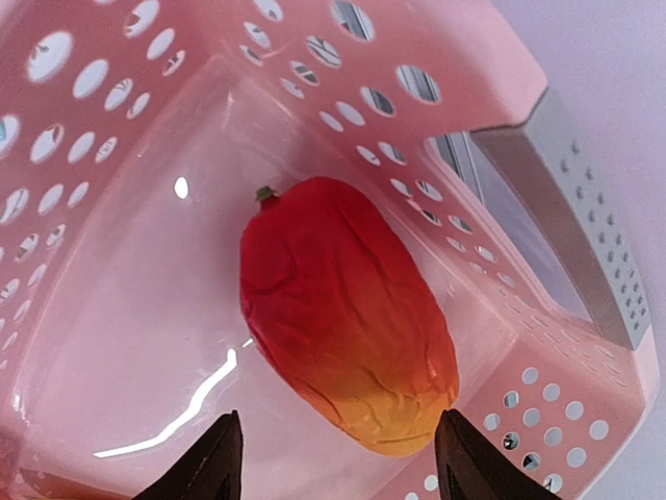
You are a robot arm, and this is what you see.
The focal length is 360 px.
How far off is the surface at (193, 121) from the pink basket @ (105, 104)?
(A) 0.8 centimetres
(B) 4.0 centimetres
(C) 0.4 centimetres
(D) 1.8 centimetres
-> B
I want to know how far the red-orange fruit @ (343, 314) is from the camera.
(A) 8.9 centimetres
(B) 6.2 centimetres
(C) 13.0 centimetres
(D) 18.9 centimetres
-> A
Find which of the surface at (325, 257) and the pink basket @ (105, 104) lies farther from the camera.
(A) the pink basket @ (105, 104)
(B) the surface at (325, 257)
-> B
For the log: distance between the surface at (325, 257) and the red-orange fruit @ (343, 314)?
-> 1.5 centimetres.
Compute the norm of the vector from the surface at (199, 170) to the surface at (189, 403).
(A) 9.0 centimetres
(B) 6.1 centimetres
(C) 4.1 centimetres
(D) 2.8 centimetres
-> A
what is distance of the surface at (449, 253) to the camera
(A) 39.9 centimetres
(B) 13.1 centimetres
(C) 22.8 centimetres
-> B
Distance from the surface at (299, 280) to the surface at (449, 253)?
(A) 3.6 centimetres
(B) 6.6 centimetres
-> B
